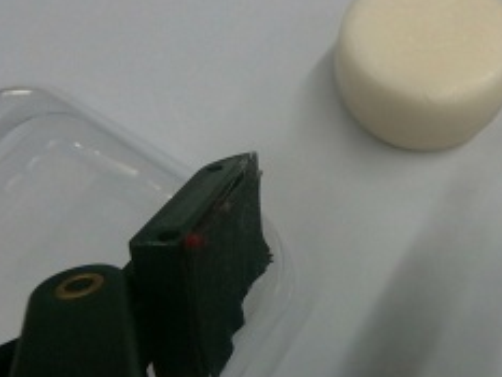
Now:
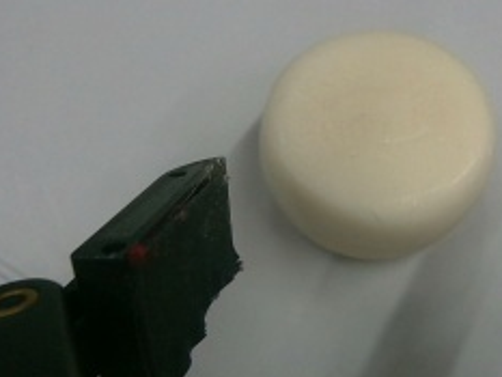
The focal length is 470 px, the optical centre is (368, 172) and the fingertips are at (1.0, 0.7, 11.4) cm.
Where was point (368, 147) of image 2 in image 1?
[421, 51]
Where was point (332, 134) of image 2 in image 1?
[393, 41]
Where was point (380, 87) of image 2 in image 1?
[430, 9]
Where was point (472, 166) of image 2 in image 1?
out of view
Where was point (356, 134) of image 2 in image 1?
[411, 42]
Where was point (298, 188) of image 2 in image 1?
[367, 79]
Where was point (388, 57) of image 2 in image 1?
out of view
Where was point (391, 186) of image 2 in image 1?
[439, 78]
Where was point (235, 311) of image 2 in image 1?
[307, 193]
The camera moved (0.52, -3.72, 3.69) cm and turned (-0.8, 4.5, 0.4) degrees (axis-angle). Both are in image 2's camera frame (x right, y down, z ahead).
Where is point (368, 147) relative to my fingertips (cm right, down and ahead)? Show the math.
Match in image 1: (421, 51)
Lens distortion: small
Corrected for the turn = (421, 51) rotated by (0.8, -4.5, -0.4) degrees = (383, 44)
Disparity in y = 44 - 147 = -103 px
Pixels from centre = 44 - 172 = -128 px
Depth = (focal length * move down - pixels from centre * move ahead) / disparity = (470 * (-3.72) - (-128) * 3.69) / (-103) = (-1748.4 - (-472.32)) / (-103) = -1276.08 / (-103) = 12.4 cm
Right of the camera = (x - centre x) * depth / focal length = (368 - 368) * 12.4 / 470 = 0.0 cm
Down from the camera = (y - centre y) * depth / focal length = (147 - 172) * 12.4 / 470 = -0.7 cm
From the fingertips = (right, down, depth) - fingertips = (0.0, -0.7, 12.4) - (1.0, 0.7, 11.4) = (-1.0, -1.4, 1.0) cm
Would the fingertips close on that exact spot? maybe
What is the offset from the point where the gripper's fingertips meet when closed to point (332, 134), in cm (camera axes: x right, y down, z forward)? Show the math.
Match in image 1: (393, 41)
Lens distortion: small
Corrected for the turn = (393, 41) rotated by (0.8, -4.5, -0.4) degrees = (355, 34)
Disparity in y = 34 - 134 = -100 px
Pixels from centre = 34 - 172 = -138 px
Depth = (focal length * move down - pixels from centre * move ahead) / disparity = (470 * (-3.72) - (-138) * 3.69) / (-100) = (-1748.4 - (-509.22)) / (-100) = -1239.18 / (-100) = 12.4 cm
Right of the camera = (x - centre x) * depth / focal length = (332 - 368) * 12.4 / 470 = -0.9 cm
Down from the camera = (y - centre y) * depth / focal length = (134 - 172) * 12.4 / 470 = -1.0 cm
From the fingertips = (right, down, depth) - fingertips = (-0.9, -1.0, 12.4) - (1.0, 0.7, 11.4) = (-1.9, -1.7, 1.0) cm
Would the fingertips close on that exact spot? no
